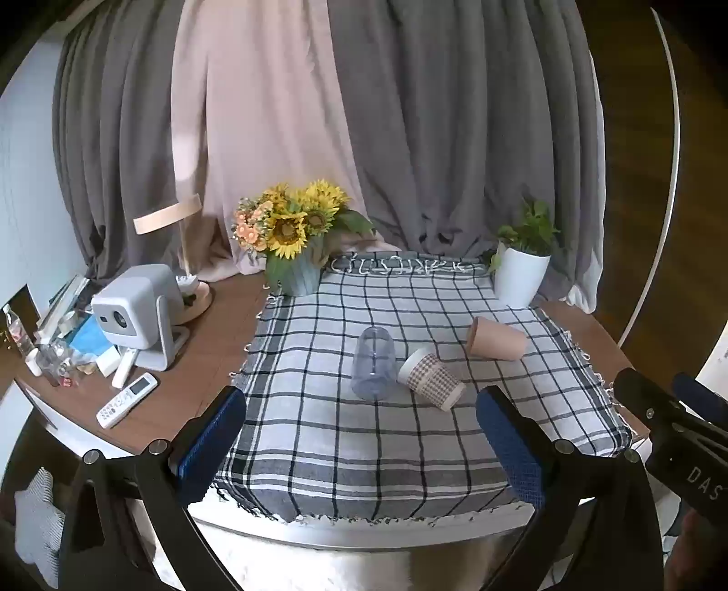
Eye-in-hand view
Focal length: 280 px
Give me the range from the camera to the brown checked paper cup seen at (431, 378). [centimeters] 39.9
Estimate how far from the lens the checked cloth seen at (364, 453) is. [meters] 0.351
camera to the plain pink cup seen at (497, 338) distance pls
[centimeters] 46.9
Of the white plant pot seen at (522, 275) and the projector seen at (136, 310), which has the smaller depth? projector
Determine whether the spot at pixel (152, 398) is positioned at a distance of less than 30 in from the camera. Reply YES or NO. YES
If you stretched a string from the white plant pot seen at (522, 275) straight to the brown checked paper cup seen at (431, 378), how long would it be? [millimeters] 385
